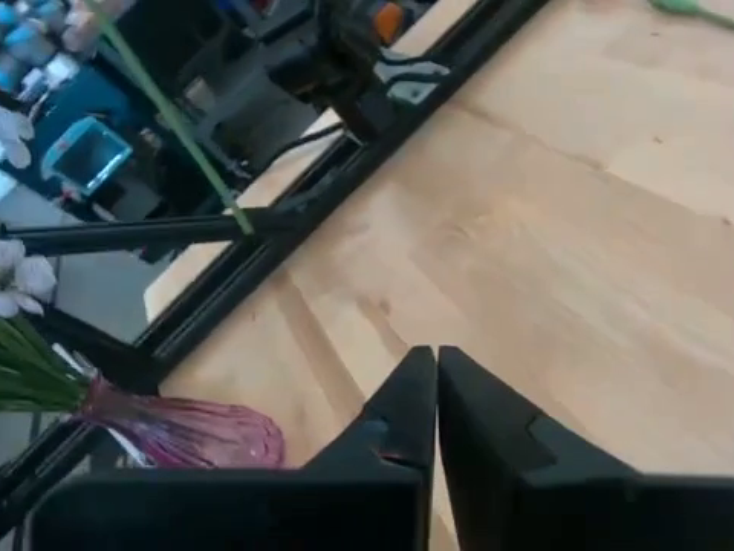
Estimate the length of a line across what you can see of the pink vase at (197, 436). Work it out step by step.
Physical size ≈ 14.3 cm
Edges: (78, 411), (285, 455)
Apparent size = √((285 - 78)² + (455 - 411)²) = 212 px
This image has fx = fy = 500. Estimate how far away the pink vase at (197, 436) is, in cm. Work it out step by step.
Distance from the camera = focal length · physical size / apparent size = 500 · 14.3 / 212 = 33.7 cm
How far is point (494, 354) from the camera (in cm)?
31.8
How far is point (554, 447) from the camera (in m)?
0.06
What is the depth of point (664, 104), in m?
0.35
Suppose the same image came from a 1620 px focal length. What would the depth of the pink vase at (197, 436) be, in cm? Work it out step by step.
Distance from the camera = focal length · physical size / apparent size = 1620 · 14.3 / 212 = 109.3 cm
